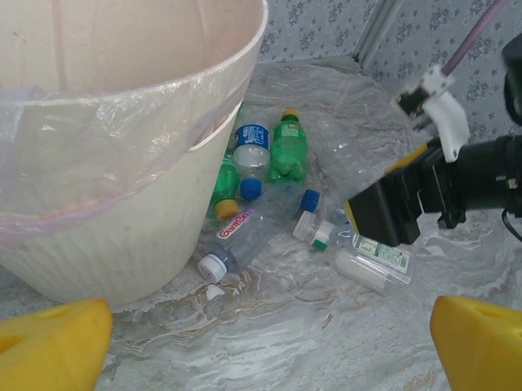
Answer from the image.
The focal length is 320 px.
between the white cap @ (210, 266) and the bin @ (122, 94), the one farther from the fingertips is the white cap.
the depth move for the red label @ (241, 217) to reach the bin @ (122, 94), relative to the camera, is closer
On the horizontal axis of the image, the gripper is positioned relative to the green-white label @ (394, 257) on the left.
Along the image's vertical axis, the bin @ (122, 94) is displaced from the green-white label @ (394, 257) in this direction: up.
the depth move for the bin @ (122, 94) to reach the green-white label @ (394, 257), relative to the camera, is farther
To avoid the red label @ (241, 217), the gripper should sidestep right.
